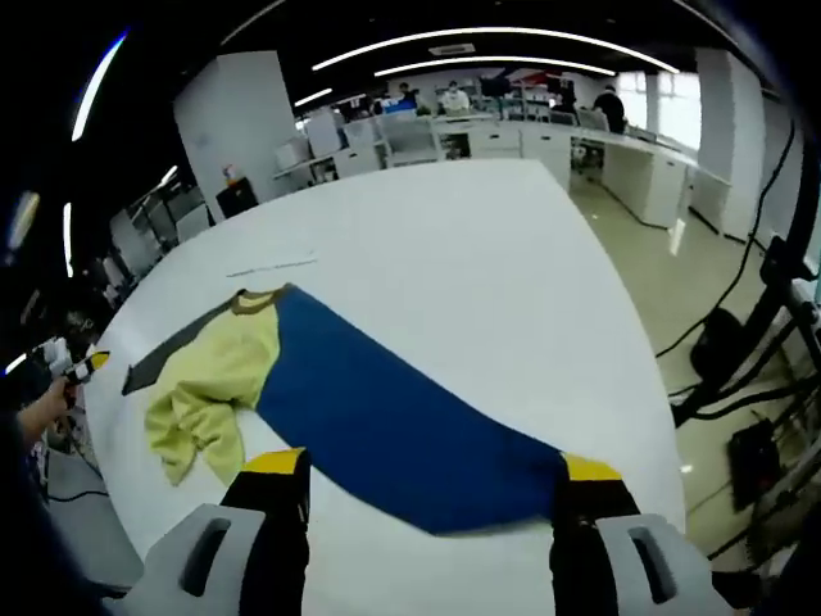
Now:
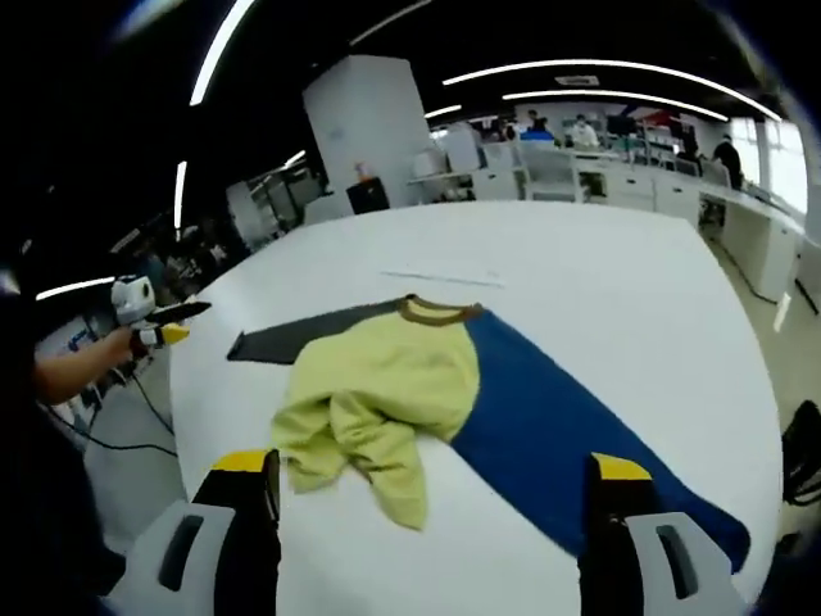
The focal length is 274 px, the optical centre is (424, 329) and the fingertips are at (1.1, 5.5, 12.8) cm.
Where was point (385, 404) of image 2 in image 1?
[207, 389]
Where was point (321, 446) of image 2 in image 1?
[180, 439]
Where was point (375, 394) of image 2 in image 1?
[197, 382]
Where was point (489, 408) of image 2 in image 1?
[283, 373]
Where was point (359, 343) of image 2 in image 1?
[199, 343]
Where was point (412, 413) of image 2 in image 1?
[224, 391]
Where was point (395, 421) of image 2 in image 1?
[218, 402]
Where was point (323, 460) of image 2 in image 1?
[180, 449]
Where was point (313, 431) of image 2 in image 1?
[169, 427]
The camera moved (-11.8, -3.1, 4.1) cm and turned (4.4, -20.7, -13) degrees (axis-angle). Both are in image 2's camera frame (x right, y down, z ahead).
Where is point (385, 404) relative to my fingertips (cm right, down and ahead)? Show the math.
Same point in image 1: (207, 389)
Lens distortion: too large to triangulate
Depth by eye ≈ 24.5 cm
Right of the camera ≈ -3.6 cm
Down from the camera ≈ 7.0 cm
Offset = (right, down, depth) - fingertips = (-3.6, 7.0, 24.5) - (1.1, 5.5, 12.8) = (-4.7, 1.5, 11.7) cm
Is that point where the fingertips would close? no
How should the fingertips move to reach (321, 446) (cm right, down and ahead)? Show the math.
Same point in image 1: (180, 439)
Lens distortion: significant, but it mostly cancels in the depth
Corrected for the turn = (180, 439) rotated by (-4.4, 20.7, 13) degrees = (299, 400)
Shift in y = 400 - 446 = -46 px
Pixels from centre = 400 - 329 = 71 px
Depth = (focal length × move down - pixels from centre × move ahead) / shift = (274 × (-3.1) - 71 × 4.1) / (-46) = (-849.4 - 291.1) / (-46) = -1140.5 / (-46) = 24.8 cm
Right of the camera ≈ -10.5 cm
Down from the camera ≈ 12.0 cm
Offset = (right, down, depth) - fingertips = (-10.5, 12.0, 24.8) - (1.1, 5.5, 12.8) = (-11.6, 6.5, 12.0) cm
Is that point where the fingertips would close? no
